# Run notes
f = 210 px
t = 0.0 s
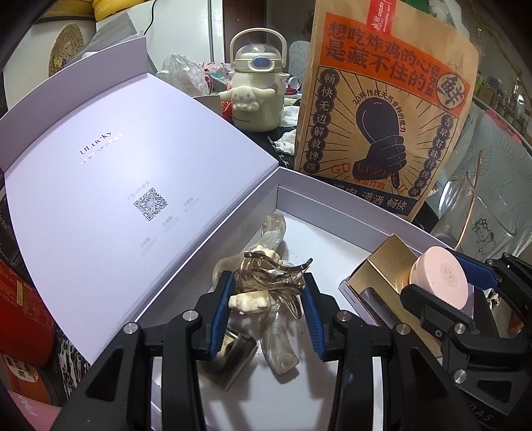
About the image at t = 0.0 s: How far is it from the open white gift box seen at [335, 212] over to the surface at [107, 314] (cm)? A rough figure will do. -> 20
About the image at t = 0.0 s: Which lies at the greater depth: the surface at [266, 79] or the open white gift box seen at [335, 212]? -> surface at [266, 79]
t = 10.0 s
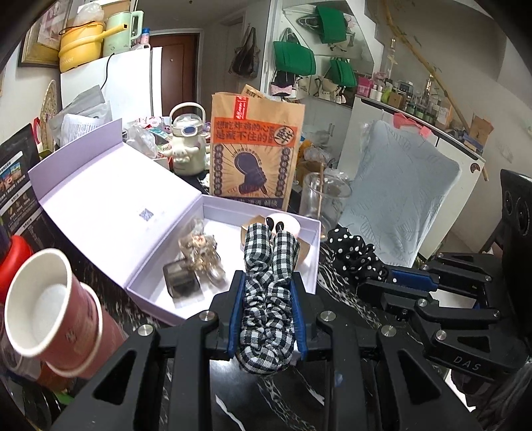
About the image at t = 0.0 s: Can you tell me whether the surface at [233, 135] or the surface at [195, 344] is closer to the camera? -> surface at [195, 344]
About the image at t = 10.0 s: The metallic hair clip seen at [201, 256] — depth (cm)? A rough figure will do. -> 27
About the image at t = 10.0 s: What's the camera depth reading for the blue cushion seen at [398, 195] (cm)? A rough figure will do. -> 70
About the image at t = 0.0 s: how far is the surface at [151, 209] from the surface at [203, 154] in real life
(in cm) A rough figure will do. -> 6
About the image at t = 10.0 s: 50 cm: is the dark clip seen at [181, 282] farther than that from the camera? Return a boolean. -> false
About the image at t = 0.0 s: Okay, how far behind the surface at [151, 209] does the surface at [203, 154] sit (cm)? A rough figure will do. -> 3
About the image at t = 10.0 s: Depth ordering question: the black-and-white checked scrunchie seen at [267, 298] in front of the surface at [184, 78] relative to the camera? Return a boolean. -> true
